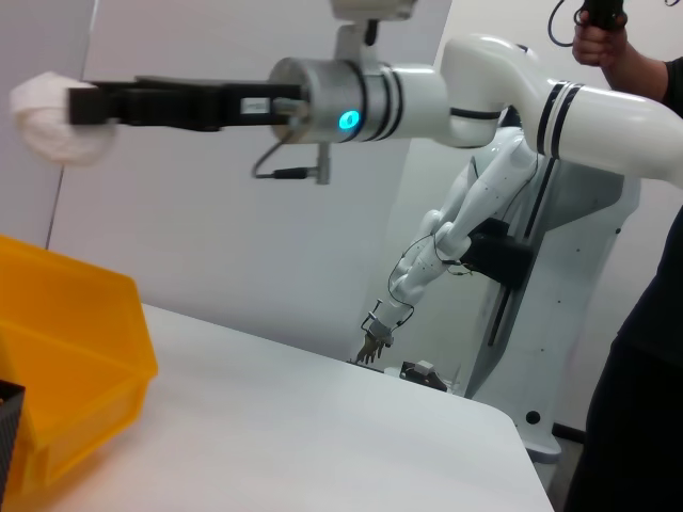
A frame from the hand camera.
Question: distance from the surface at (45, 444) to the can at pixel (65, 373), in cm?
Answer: About 13.4 centimeters apart.

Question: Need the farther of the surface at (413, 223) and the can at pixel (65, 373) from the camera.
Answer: The surface at (413, 223), I'd say.

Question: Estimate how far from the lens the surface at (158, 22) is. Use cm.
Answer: About 76.5 centimeters.

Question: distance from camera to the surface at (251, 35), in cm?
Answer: That's 76.7 centimeters.

